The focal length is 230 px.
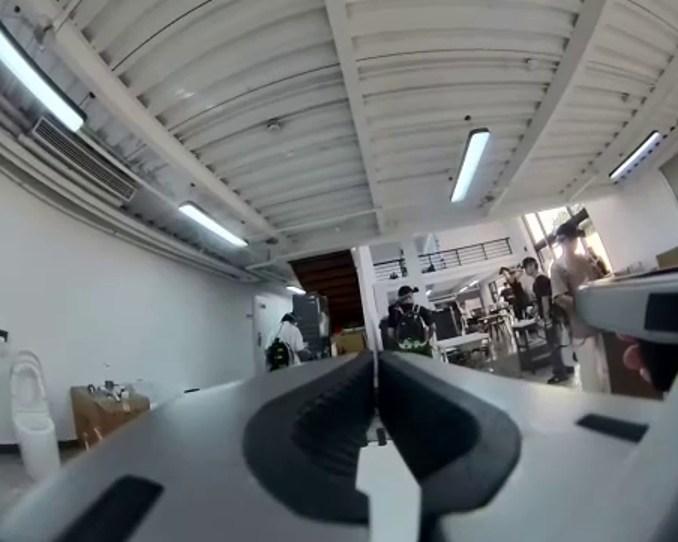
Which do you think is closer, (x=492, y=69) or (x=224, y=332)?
(x=492, y=69)

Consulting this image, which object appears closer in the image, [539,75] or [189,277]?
[539,75]

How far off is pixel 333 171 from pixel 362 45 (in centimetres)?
133.7

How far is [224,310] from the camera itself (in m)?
4.072

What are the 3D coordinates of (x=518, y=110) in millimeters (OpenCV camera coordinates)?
(1688, -1527, 1417)

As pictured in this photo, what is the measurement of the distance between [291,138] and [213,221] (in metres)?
1.281

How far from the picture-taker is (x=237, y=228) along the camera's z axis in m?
3.243

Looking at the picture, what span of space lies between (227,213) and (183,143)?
3.967ft

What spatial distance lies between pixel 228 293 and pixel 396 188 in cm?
357.8

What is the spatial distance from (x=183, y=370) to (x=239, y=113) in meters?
3.373

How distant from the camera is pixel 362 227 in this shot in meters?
3.670

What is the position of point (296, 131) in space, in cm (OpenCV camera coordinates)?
(-40.5, -118.8, 174.4)

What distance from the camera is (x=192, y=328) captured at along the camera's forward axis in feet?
10.903

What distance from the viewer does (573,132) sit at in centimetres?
153.9

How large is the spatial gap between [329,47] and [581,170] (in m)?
4.261

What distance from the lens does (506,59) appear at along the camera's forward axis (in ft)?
3.202

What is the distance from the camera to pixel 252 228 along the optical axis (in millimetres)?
3255

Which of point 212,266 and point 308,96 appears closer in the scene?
point 308,96

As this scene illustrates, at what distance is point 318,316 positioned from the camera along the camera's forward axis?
148.92 inches

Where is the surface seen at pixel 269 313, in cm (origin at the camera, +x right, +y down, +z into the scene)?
(-164.2, 99.6, 535.3)

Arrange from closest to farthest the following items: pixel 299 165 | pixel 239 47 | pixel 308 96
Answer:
1. pixel 239 47
2. pixel 308 96
3. pixel 299 165

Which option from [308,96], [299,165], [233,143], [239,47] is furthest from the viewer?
[299,165]

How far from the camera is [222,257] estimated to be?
4005mm
